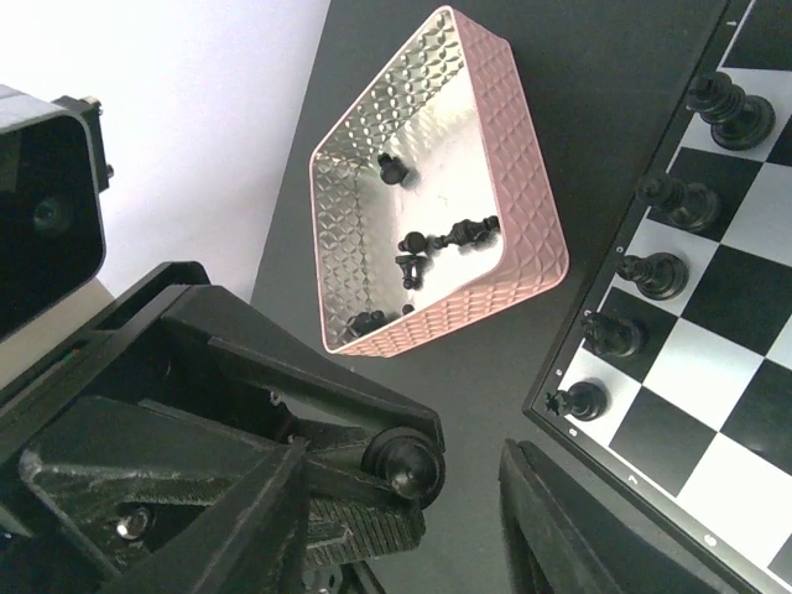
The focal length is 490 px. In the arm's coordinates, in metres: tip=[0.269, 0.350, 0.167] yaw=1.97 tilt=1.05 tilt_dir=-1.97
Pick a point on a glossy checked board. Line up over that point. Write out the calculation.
Glossy checked board: pixel (694, 430)
Where the gripper would land: (424, 465)
Offset right in the picture ≈ 0.000 m
Offset up in the picture ≈ 0.003 m
Picture right, in the arm's axes = (cos(yaw), sin(yaw)) = (cos(1.97), sin(1.97)) = (-0.389, 0.921)
Picture up, in the arm's axes = (-sin(yaw), cos(yaw)) = (-0.921, -0.389)
Move = offset right * picture right + offset up * picture up = 0.000 * (-0.389, 0.921) + 0.003 * (-0.921, -0.389) = (-0.003, -0.001) m
New position = tip + move = (0.269, 0.350) + (-0.003, -0.001) = (0.266, 0.349) m
Length of the move = sqrt((-0.003)^2 + (-0.001)^2) = 0.003 m
Lined up before the move (within 0.02 m)? 0.003 < 0.02, so yes
